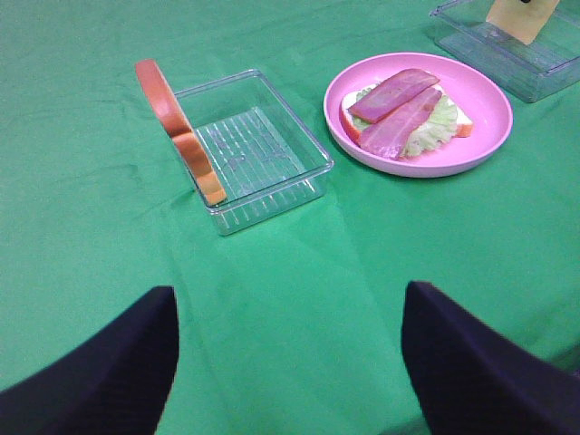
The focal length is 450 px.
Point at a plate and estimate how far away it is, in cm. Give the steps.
Position in the image: (476, 94)
Edge pixels: (324, 114), (512, 114)
Span in the image = 512 - 324 = 188 px
Real span: about 20.7 cm
Depth = focal length * real span / span in the image = 450 * 20.7 / 188 = 49.5 cm
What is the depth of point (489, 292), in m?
0.39
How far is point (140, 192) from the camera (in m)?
0.49
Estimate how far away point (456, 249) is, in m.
0.42
